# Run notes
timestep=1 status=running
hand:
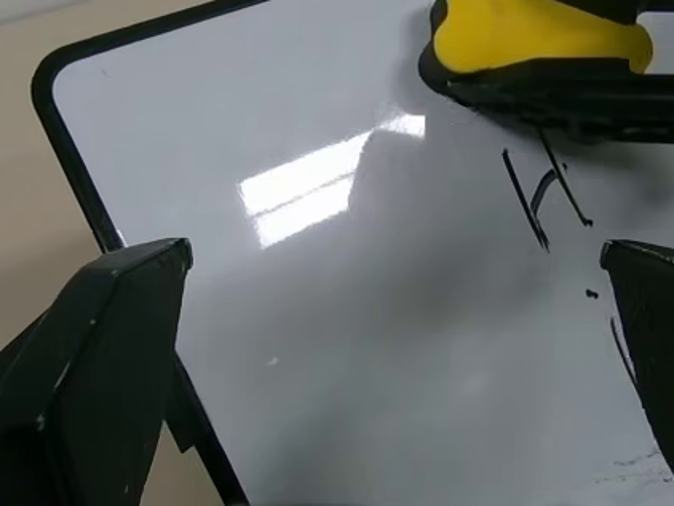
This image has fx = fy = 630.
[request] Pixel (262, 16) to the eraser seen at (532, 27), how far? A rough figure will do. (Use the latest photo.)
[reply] My estimate is 3 inches.
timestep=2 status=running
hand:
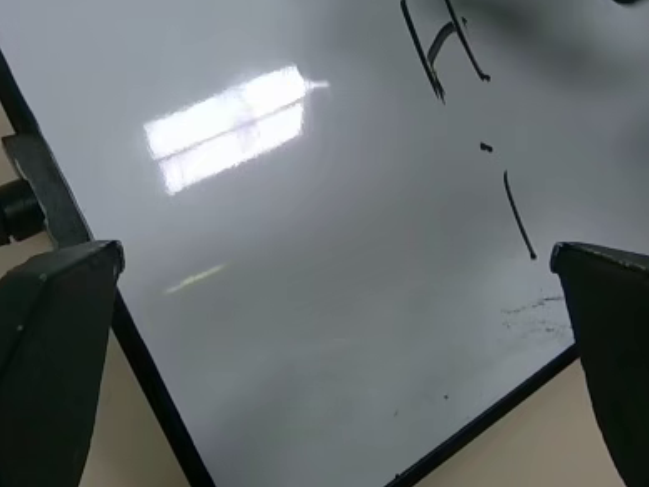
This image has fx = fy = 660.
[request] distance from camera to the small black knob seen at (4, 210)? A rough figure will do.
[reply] Looks like 5 inches.
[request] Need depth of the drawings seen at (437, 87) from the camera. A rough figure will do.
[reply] Roughly 7 inches from the viewpoint.
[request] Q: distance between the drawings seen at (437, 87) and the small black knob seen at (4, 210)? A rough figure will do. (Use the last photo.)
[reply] That's roughly 5 inches.
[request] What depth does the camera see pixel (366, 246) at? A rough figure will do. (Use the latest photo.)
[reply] That's 7 inches.
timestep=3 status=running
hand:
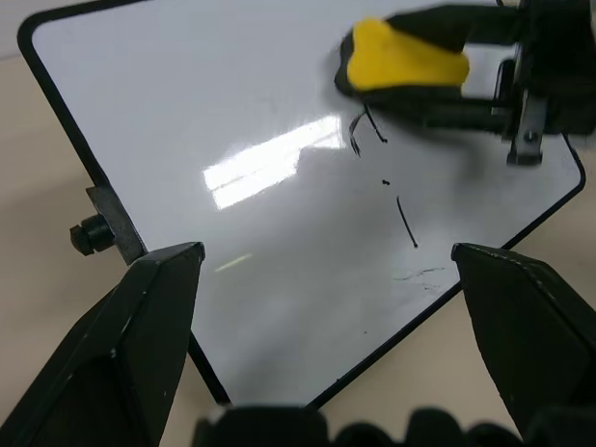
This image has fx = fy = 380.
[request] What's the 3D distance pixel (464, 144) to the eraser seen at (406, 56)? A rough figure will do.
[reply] Straight line: 2 inches.
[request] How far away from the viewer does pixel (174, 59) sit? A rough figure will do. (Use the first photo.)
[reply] Close to 6 inches.
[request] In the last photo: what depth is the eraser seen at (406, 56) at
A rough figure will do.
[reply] Estimated at 7 inches.
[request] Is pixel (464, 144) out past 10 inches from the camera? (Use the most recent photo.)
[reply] no
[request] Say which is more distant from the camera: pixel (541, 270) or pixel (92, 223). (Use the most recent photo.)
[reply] Probably pixel (92, 223).
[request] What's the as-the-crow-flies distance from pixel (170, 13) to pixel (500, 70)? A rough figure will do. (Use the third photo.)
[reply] ~6 inches
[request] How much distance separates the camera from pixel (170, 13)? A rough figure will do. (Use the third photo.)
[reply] Roughly 6 inches.
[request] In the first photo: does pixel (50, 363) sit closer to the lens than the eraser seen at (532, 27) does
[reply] yes
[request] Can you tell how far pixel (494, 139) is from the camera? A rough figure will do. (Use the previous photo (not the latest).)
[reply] 8 inches, roughly.
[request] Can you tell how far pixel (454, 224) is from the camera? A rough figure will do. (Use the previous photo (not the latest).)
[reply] 7 inches or so.
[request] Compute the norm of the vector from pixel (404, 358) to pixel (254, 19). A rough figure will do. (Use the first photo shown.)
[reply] Looks like 4 inches.
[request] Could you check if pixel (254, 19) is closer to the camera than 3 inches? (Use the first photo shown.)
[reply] no
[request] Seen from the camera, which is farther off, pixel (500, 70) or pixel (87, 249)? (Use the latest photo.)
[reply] Pixel (500, 70) is further away.
